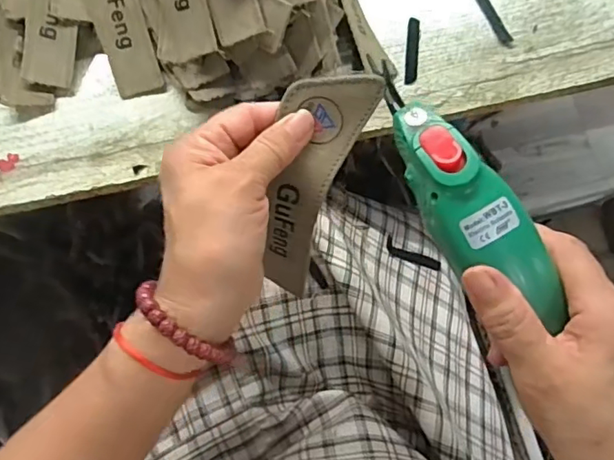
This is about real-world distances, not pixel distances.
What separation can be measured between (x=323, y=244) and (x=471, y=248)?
0.168 meters

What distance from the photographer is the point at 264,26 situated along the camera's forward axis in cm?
37.8

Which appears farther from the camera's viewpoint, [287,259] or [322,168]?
[287,259]

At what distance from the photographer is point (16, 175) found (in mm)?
401

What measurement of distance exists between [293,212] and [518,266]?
11.9 cm

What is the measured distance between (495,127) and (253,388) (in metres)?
0.787

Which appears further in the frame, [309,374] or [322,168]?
[309,374]

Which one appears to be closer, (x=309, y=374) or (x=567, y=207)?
(x=309, y=374)

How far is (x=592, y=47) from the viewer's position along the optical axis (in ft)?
1.417

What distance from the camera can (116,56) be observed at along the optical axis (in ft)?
1.355

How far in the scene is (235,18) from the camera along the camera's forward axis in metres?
0.378

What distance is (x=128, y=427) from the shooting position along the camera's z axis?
0.260 m

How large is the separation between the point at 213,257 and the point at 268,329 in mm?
169

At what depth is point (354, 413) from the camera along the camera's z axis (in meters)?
0.385

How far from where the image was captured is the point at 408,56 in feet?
1.404

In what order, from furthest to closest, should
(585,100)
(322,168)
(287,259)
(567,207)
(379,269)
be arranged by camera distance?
(585,100), (567,207), (379,269), (287,259), (322,168)

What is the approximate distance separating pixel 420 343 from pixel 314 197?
202mm

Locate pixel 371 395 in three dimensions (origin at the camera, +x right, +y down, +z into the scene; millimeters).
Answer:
(51, 131, 432)

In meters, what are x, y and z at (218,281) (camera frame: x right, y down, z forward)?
(-0.040, 0.024, 0.250)

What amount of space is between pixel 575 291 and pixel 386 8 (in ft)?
0.932

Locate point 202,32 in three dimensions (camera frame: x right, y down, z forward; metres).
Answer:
(-0.073, -0.139, 0.384)

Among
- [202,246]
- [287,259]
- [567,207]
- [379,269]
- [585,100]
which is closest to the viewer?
[202,246]

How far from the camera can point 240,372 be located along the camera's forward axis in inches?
15.47
